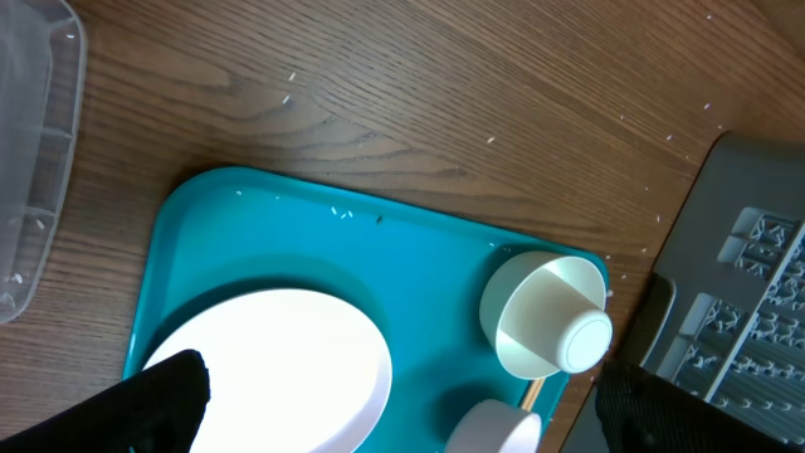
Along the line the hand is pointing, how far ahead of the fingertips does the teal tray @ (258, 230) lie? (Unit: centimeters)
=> 17.8
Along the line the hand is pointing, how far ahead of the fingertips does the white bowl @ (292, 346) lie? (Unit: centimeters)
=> 16.5
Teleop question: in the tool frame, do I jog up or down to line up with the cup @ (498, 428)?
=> down
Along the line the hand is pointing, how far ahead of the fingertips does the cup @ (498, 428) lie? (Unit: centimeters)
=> 17.3
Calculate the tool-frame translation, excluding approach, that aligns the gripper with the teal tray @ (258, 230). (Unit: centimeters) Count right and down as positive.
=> -9.9, 5.2
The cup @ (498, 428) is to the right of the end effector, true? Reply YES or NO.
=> YES
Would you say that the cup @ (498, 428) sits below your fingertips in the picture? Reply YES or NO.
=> YES
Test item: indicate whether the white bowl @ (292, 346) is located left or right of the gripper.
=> left
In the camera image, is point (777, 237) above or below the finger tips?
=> above
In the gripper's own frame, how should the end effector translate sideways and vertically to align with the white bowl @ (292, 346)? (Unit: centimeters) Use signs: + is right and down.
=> -8.4, 14.3
